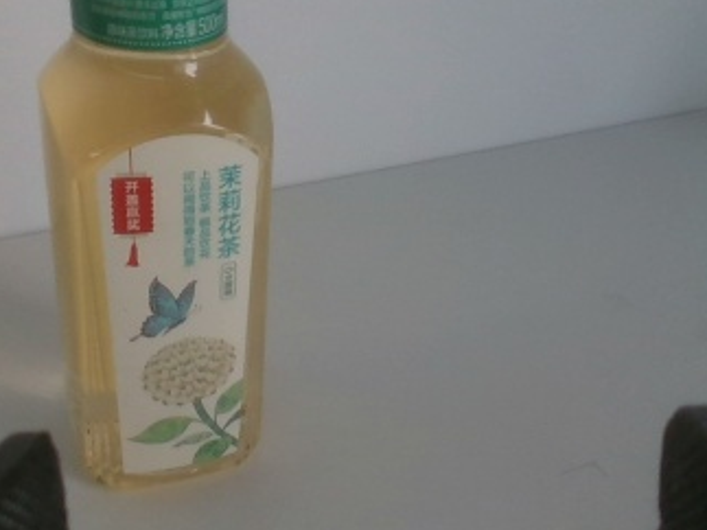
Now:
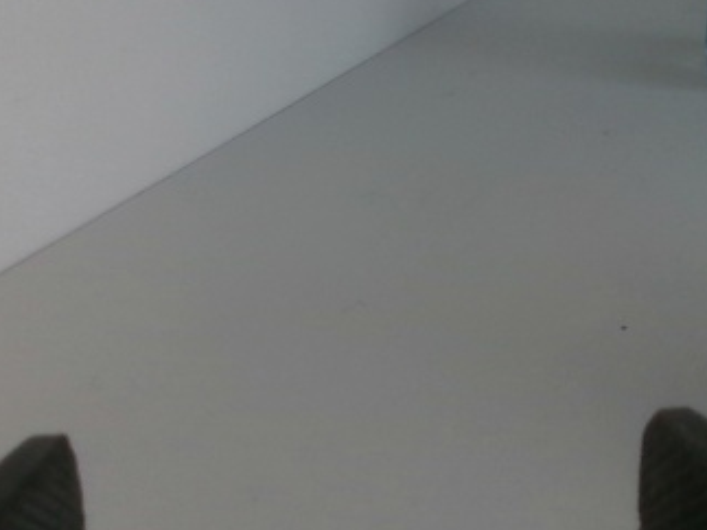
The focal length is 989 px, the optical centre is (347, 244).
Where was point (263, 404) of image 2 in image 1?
out of view
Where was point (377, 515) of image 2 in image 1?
out of view
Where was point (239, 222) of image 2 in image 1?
[426, 269]
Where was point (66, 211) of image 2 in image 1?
hidden
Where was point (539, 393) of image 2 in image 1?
out of view
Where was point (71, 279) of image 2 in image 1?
hidden
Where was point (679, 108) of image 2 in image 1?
out of view
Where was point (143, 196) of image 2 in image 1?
[293, 189]
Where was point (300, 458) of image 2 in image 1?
out of view
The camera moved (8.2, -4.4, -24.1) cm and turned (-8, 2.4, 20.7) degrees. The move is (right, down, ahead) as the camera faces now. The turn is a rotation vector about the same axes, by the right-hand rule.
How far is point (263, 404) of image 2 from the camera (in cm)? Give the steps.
Match in image 1: out of view, so can't triangulate
Depth ≈ 55.6 cm
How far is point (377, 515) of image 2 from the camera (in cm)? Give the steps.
Match in image 1: out of view, so can't triangulate
Depth ≈ 48.8 cm
